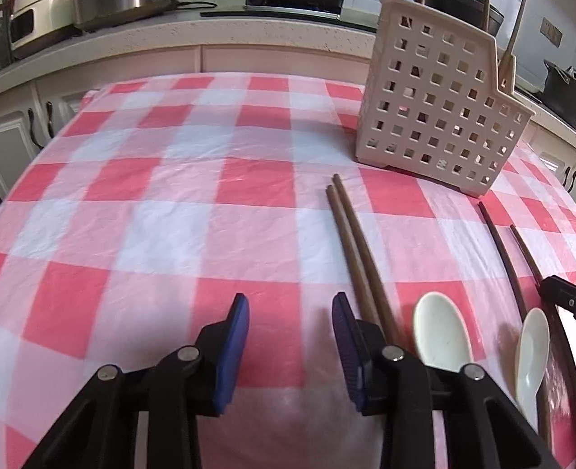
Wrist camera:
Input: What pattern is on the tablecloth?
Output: The tablecloth has a red and white checkered pattern.
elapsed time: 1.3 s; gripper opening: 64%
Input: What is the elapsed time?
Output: The elapsed time is 1.3 s.
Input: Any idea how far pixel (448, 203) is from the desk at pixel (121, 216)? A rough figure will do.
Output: Between pixel (448, 203) and the desk at pixel (121, 216), the distance is 26 centimetres.
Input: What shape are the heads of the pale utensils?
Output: The heads of the pale utensils are oval.
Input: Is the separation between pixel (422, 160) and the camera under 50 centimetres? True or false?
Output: true
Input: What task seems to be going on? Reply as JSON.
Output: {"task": "picking up utensils from the table, possibly to put them in the holder"}
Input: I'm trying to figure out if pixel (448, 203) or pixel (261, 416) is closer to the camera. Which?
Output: Between pixel (448, 203) and pixel (261, 416), the one that comes first in depth is pixel (261, 416).
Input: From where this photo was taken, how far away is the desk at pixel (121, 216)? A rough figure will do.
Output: The distance from the camera to the desk at pixel (121, 216) comes out to 17 centimetres.
